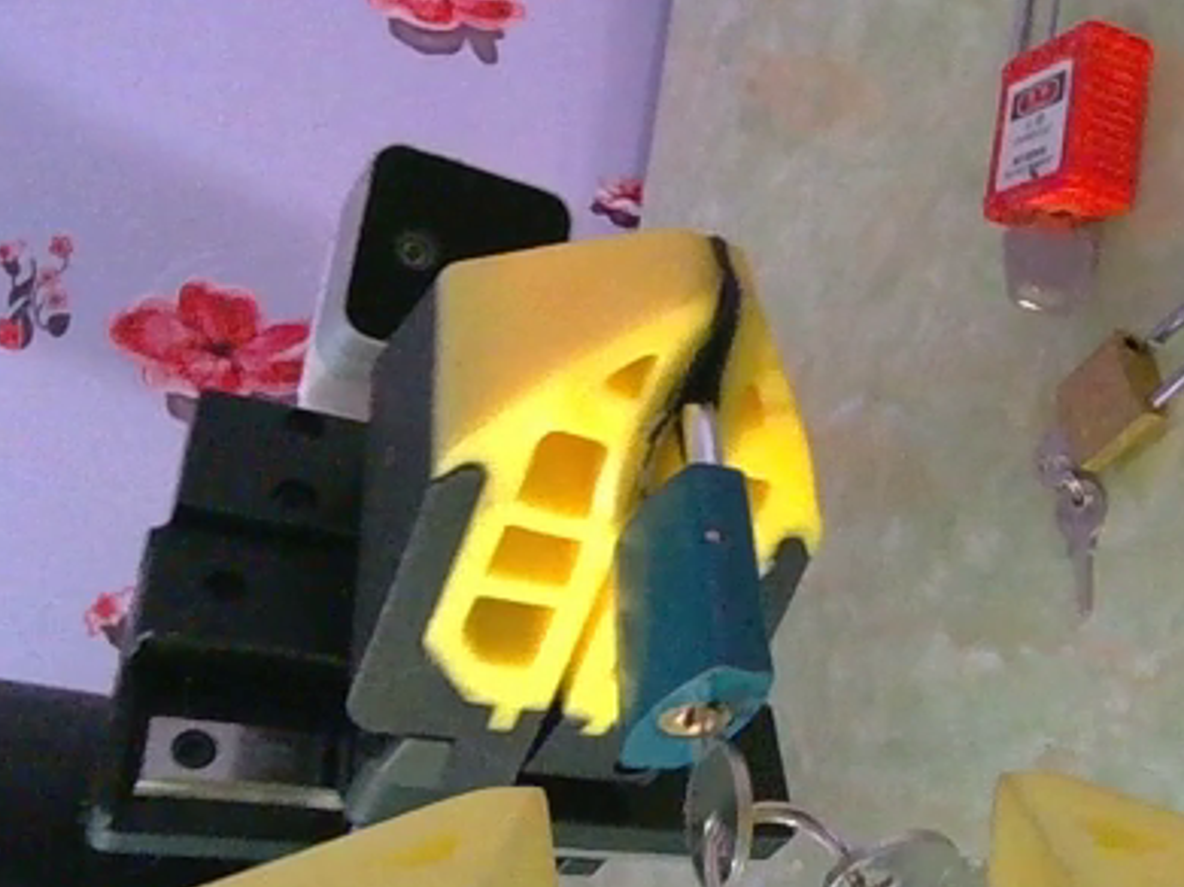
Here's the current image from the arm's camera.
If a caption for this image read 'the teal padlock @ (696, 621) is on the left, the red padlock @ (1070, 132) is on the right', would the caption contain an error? No
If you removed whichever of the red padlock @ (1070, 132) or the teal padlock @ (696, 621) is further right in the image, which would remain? The teal padlock
